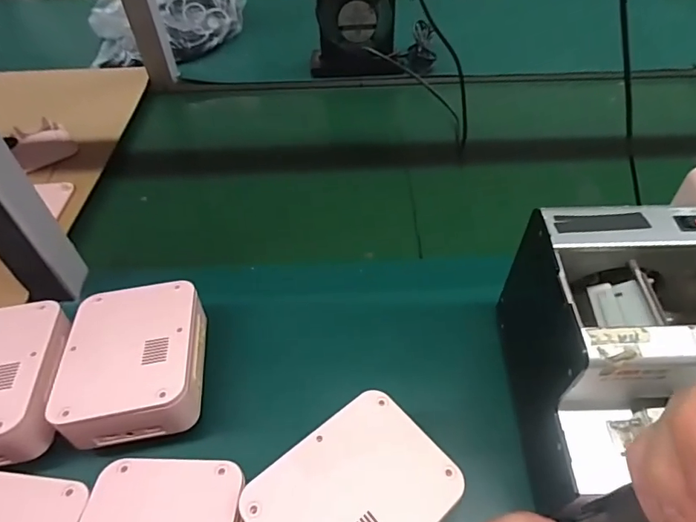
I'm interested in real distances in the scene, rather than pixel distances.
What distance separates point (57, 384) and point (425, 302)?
1.059 ft

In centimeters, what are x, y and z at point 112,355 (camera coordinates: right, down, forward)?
(-18.4, 7.4, 37.9)

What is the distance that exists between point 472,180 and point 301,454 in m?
0.41

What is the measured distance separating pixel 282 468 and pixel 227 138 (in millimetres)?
614

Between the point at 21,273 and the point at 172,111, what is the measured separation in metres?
0.41

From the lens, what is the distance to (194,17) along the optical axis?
2.777 ft

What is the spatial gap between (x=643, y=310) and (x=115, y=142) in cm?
66.2

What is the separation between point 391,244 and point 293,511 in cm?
30.5

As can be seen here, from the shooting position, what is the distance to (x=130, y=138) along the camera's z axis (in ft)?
2.22

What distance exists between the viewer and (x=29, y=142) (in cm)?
64.1

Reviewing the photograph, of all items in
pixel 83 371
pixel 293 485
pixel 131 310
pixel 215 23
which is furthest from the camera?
pixel 215 23

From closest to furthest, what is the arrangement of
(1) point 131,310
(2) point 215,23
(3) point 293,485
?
(3) point 293,485 → (1) point 131,310 → (2) point 215,23

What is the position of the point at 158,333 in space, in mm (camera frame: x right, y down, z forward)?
(-153, 59, 391)

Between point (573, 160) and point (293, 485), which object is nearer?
point (293, 485)

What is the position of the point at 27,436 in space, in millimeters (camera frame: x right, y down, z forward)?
(-230, 127, 351)

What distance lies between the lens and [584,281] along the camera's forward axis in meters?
0.34

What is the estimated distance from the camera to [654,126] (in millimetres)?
1094

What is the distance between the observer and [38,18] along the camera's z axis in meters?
1.11

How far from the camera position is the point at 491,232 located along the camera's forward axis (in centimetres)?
53.1

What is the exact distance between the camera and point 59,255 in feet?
1.49

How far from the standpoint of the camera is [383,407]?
0.35m

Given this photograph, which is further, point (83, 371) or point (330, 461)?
point (83, 371)

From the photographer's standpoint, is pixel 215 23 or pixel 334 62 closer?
pixel 334 62
